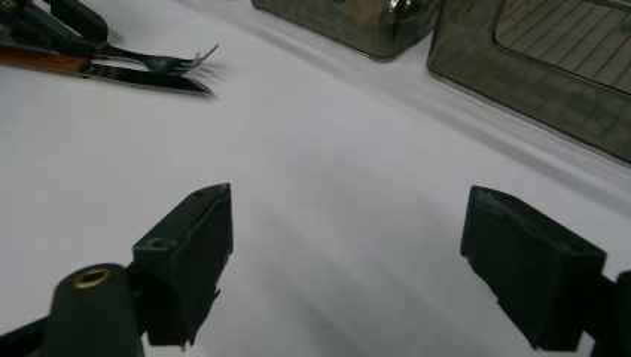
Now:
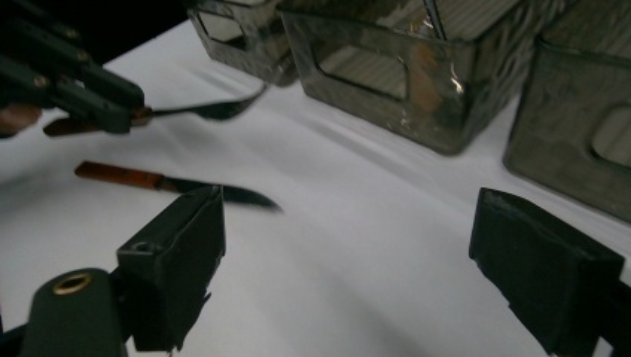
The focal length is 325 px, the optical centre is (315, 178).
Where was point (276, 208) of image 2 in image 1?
[211, 97]
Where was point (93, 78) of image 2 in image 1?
moved
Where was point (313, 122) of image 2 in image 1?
[257, 30]
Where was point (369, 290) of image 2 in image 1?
[294, 160]
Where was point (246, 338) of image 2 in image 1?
[168, 198]
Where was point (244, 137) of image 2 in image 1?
[185, 38]
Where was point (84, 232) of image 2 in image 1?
out of view
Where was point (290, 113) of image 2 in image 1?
[236, 21]
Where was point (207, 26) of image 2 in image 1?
out of view
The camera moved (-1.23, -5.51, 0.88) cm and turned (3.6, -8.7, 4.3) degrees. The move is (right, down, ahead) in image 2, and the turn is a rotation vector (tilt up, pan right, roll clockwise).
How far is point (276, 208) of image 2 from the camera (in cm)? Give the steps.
Match in image 1: (211, 97)
Lens distortion: small
Corrected for the turn = (211, 97) rotated by (-3.6, 8.7, -4.3) degrees = (260, 127)
Shift in y = 127 - 208 = -81 px
Pixels from centre = 127 - 178 = -51 px
Depth = (focal length * move down - pixels from centre * move ahead) / shift = (325 * (-5.51) - (-51) * 0.88) / (-81) = (-1790.75 - (-44.88)) / (-81) = -1745.87 / (-81) = 21.6 cm
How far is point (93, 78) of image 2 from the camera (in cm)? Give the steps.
Match in image 1: it moved, so can't triangulate
Estimated depth ~ 20.8 cm
